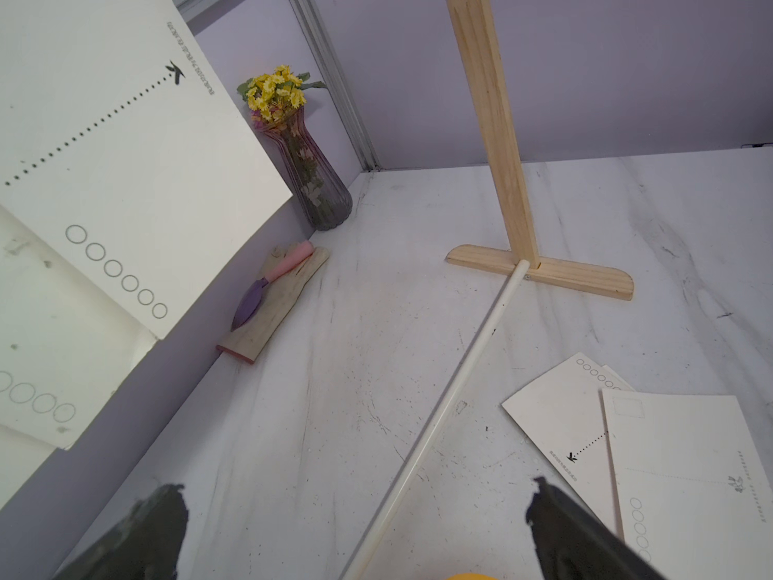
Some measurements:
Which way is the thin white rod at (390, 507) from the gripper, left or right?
I'm going with right.
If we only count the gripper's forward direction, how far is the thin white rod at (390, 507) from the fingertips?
Approx. 158mm.
